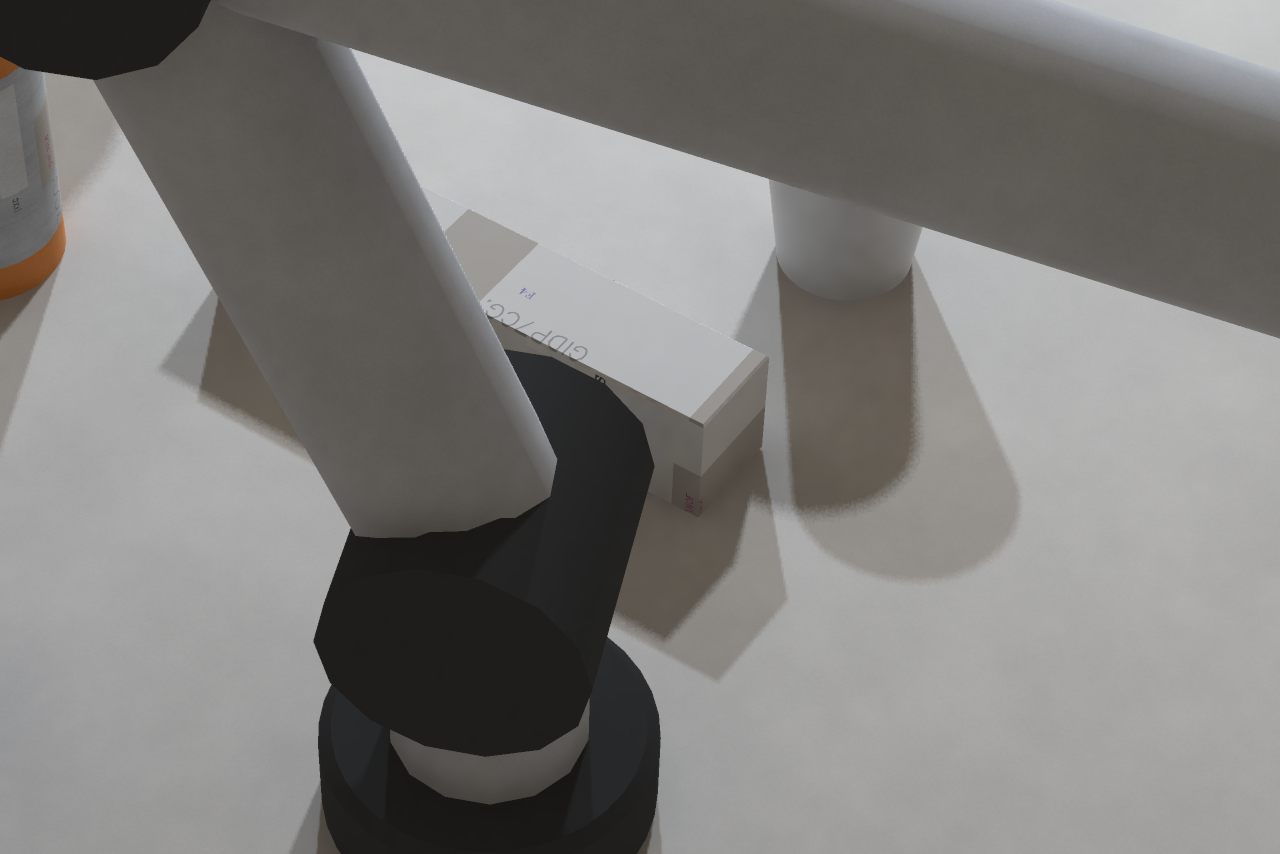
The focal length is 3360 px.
### Compare the depth of the spot at (610, 633) and the spot at (471, 672). Which is farther?
The spot at (610, 633) is more distant.

### Distance of the spot at (681, 98) from the lens?
772 mm.

### Work out how far the spot at (610, 633) is from the spot at (471, 672).
It comes to 159 mm.

### What distance is the spot at (844, 453) from the camera at?
Around 1128 mm.

### When you look at this photo, can you tell me which of the two, the spot at (206, 61) or the spot at (673, 467), is positioned farther away from the camera that took it?
The spot at (673, 467) is deeper.

### The spot at (578, 705) — depth?
Looks like 917 mm.

### In three-dimensional space, how far apart are the spot at (206, 61) and the spot at (578, 705)?
221 mm

